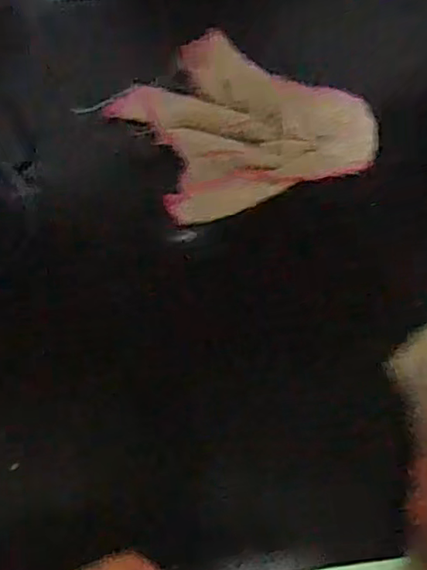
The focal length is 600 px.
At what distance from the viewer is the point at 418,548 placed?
46.3 centimetres

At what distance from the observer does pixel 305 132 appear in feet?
1.701

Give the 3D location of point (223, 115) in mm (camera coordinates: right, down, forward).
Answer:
(8, -145, 513)

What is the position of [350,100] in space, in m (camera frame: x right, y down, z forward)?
(0.119, -0.161, 0.532)

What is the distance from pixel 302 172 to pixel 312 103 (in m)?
0.066

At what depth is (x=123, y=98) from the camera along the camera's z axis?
0.504 m

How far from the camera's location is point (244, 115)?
512 mm

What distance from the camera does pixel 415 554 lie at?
0.465 meters

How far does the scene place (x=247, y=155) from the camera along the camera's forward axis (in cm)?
50.7

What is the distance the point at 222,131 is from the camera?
51.1cm

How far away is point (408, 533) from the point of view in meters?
0.472

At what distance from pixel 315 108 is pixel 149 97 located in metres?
0.143

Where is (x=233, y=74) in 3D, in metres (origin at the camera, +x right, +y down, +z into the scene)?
(0.017, -0.179, 0.512)

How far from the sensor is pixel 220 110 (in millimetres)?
513

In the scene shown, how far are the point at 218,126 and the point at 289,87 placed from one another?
74 mm

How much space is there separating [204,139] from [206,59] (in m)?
0.068
